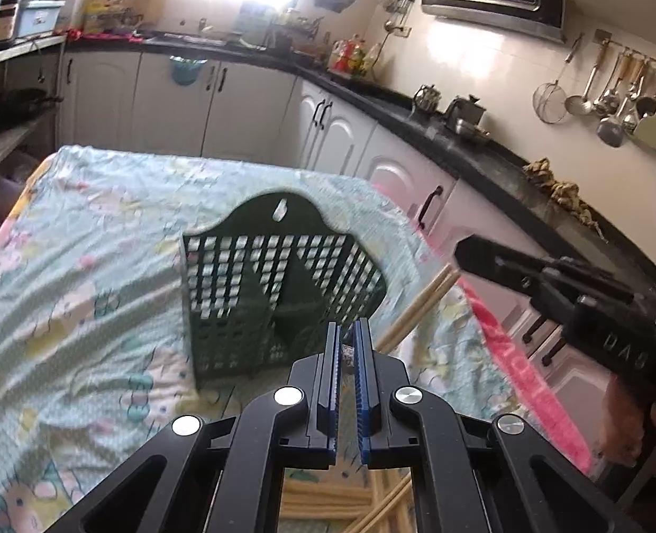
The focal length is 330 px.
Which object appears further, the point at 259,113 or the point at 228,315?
the point at 259,113

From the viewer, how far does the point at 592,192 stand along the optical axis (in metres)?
0.811

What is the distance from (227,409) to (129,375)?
0.327ft

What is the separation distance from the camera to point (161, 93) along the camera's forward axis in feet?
4.230

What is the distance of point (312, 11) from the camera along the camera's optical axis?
1676 mm

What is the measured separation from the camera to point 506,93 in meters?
1.066

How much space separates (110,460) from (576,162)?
52.70 inches

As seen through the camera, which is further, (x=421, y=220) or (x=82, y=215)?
(x=421, y=220)

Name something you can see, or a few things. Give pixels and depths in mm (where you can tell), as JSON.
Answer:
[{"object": "black counter", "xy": [475, 152]}, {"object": "dark green lattice utensil basket", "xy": [280, 290], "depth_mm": 341}]

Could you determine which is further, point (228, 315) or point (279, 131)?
point (279, 131)

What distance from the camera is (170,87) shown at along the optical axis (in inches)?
50.69

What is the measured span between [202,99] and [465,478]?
1743 millimetres

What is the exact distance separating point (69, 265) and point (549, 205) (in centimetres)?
100.6

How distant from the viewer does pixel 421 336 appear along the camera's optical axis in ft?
1.396

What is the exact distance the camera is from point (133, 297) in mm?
316

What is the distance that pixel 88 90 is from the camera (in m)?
1.092

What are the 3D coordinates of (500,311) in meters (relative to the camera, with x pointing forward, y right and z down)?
(0.605, 0.355, 0.096)

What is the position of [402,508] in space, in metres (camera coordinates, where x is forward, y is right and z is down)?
(0.221, 0.062, 0.212)
